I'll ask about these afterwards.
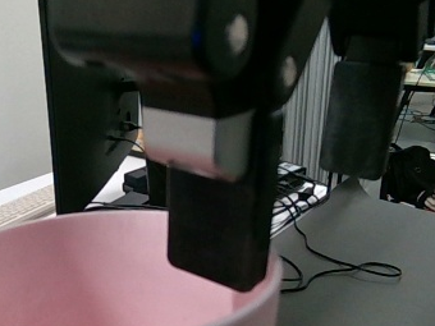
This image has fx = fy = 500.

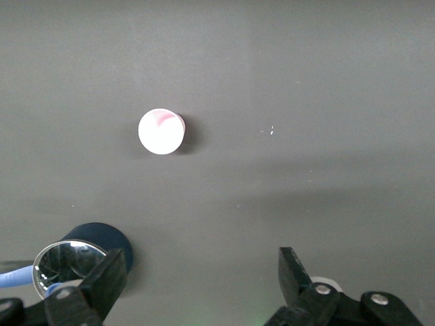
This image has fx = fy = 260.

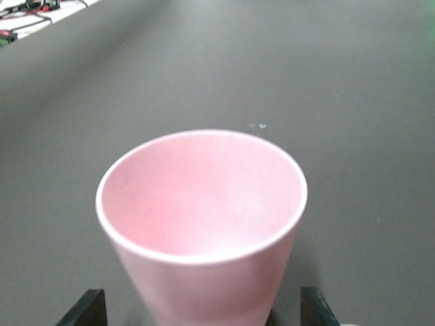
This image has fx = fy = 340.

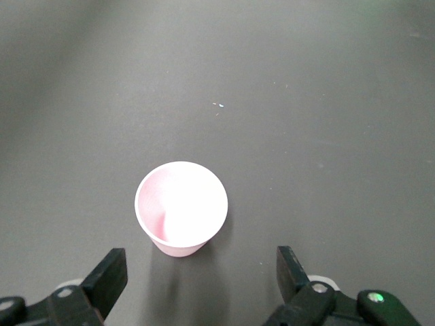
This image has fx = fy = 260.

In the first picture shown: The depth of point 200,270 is 4.4 inches.
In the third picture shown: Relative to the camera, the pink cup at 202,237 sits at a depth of 7.1 inches.
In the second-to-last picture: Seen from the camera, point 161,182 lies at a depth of 6.1 inches.
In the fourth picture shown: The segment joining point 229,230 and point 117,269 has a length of 6.5 inches.
